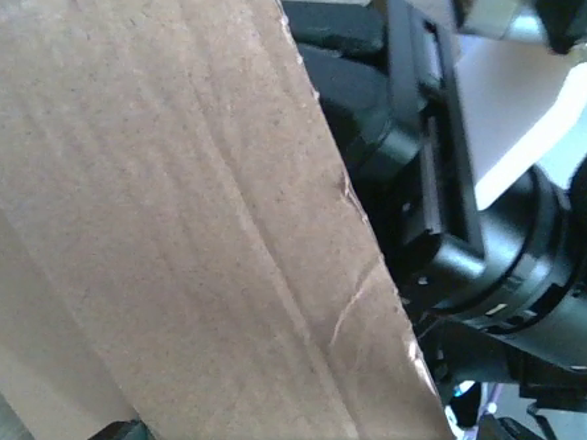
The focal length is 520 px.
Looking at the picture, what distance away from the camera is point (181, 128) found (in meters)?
0.074

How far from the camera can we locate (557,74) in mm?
112

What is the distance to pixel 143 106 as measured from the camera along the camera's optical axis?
0.073 meters

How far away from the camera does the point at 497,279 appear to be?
0.151 m

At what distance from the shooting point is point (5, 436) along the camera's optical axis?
0.185 metres

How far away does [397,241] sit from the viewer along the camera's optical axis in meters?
0.121

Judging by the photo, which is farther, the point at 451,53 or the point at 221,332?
the point at 451,53

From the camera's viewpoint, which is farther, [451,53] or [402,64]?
[451,53]

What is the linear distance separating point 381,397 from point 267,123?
0.049 metres

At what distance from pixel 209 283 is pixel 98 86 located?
0.108ft

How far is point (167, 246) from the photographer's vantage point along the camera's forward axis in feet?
0.269

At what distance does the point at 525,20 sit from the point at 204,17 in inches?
2.56

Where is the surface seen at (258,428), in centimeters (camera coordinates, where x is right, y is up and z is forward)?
(-0.6, -3.8, 9.1)

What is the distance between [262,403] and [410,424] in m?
0.026

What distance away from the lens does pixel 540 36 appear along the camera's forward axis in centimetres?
10.1

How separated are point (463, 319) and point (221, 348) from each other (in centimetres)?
10.2

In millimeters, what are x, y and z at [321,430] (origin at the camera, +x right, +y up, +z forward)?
(5, -37, 89)

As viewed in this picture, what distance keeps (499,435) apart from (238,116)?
0.208ft

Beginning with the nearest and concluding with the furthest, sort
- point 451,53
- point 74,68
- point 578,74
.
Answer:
1. point 74,68
2. point 578,74
3. point 451,53

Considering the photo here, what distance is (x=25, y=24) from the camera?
0.226 feet

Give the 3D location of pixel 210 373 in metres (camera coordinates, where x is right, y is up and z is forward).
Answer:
(-0.014, -0.027, 0.089)

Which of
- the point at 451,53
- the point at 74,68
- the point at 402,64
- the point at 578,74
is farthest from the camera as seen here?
the point at 451,53

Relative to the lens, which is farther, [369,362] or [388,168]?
[388,168]
